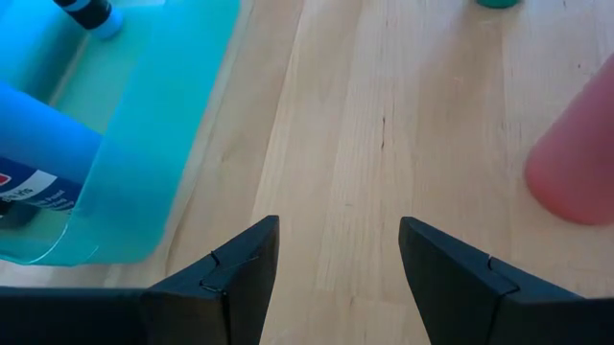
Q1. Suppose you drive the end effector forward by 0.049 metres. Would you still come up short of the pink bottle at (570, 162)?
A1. no

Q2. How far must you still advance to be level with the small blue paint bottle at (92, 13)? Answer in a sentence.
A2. Along the gripper's pointing direction, the small blue paint bottle at (92, 13) lies ahead of the fingertips by 211 millimetres.

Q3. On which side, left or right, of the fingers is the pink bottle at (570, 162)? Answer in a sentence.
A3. For alignment with the pink bottle at (570, 162), the direction of travel is right.

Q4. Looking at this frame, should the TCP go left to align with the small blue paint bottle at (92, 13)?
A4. yes

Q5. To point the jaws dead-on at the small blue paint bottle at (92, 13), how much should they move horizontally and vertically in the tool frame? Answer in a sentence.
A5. The alignment correction needed for the small blue paint bottle at (92, 13) in the tool frame is 206 millimetres to the left and 98 millimetres up.

